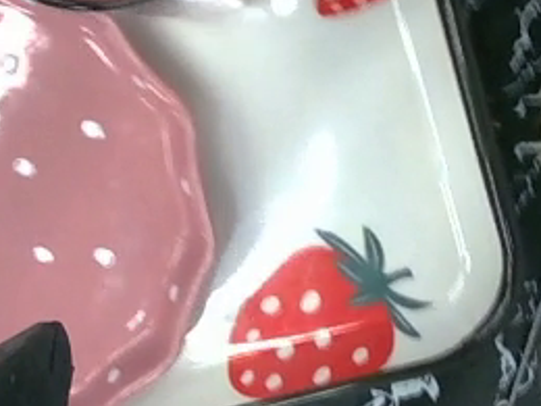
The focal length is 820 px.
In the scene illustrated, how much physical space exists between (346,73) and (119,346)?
5.69 inches

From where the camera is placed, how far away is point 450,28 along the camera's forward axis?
0.298 metres

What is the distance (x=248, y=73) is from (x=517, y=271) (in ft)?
0.425

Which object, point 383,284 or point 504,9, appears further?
point 383,284

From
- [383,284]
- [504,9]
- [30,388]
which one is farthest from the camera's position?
[383,284]

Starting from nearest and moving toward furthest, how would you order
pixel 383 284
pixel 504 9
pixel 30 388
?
1. pixel 30 388
2. pixel 504 9
3. pixel 383 284

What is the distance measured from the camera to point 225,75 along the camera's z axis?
319 millimetres

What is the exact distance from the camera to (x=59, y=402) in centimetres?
14.2

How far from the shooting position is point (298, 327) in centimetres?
33.6

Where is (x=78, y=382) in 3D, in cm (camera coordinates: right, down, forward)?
(-8.0, 7.5, 34.3)

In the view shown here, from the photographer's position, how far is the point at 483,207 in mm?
309

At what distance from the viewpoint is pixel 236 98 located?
0.320 metres

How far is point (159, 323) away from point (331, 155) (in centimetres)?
9.7

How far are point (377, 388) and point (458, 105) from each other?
0.124 m

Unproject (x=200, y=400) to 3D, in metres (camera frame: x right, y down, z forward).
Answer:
(-0.029, 0.083, 0.342)

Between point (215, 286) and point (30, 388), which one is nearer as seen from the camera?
point (30, 388)

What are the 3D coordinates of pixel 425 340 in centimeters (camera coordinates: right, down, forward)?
(6.2, 5.5, 32.3)

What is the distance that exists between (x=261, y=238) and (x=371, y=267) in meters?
0.046

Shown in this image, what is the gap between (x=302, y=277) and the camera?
33.2 centimetres

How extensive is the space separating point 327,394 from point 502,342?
7.5cm

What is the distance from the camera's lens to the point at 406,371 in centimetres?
32.6

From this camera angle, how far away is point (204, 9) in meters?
0.315

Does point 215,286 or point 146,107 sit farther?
point 215,286
